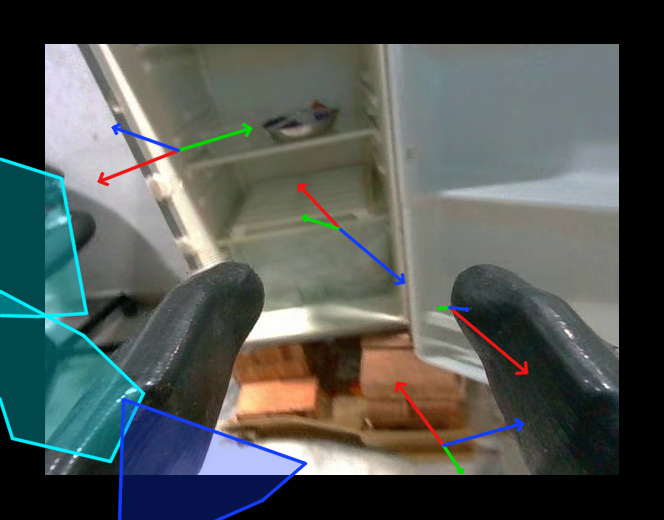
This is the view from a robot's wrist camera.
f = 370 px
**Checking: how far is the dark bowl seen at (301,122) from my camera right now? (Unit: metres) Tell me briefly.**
I'd say 0.705 m.

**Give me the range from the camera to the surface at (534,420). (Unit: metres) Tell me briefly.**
Around 0.069 m.

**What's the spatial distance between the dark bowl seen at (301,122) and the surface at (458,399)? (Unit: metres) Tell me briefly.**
Looks like 0.651 m.

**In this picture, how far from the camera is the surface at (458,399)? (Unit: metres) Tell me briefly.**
The camera is 0.771 m from the surface at (458,399).

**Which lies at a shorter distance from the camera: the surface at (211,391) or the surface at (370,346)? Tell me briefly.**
I'd say the surface at (211,391).

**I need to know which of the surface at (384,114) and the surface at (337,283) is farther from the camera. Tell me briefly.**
The surface at (337,283) is more distant.

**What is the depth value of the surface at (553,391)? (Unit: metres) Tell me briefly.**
0.064 m from the camera.

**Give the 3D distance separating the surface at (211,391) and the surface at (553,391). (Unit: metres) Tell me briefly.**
Somewhere around 0.064 m.

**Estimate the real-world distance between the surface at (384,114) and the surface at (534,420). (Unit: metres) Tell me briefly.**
That's roughly 0.502 m.

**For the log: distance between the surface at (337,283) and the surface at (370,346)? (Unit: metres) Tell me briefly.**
I'd say 0.164 m.

